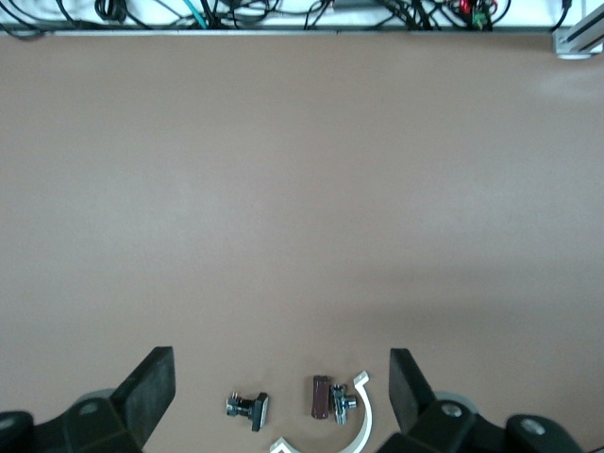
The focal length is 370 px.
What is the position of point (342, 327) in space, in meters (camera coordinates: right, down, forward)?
(0.062, 0.162, 0.609)

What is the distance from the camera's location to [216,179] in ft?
2.002

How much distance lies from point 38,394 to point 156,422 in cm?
62.6

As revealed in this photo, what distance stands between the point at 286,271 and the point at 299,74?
13.18 inches

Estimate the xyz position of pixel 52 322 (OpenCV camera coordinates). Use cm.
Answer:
(-41.5, 15.1, 59.6)

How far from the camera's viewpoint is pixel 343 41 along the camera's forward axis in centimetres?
62.4

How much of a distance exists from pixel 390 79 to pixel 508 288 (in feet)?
1.344

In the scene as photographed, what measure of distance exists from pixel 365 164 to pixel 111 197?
427 millimetres

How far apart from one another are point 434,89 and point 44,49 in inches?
26.05

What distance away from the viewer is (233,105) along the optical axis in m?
0.615

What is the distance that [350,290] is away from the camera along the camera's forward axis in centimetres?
61.2

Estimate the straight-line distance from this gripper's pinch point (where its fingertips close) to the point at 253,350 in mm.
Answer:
467

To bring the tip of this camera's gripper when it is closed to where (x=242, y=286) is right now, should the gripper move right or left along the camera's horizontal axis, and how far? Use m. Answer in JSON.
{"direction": "left", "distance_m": 0.094}

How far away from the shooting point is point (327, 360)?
1.991 feet

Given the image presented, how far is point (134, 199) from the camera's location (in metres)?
0.605

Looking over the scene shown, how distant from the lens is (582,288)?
0.624 meters

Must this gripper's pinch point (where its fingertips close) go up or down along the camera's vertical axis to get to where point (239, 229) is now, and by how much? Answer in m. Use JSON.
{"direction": "up", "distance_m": 0.064}

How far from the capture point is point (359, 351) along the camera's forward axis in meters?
0.609

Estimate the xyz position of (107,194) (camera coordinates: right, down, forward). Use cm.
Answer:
(-32.9, -5.9, 60.4)

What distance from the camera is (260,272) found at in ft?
1.996

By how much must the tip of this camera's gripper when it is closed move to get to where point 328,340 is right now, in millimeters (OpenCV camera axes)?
(50, 120, 444)

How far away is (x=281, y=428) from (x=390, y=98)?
58.4cm
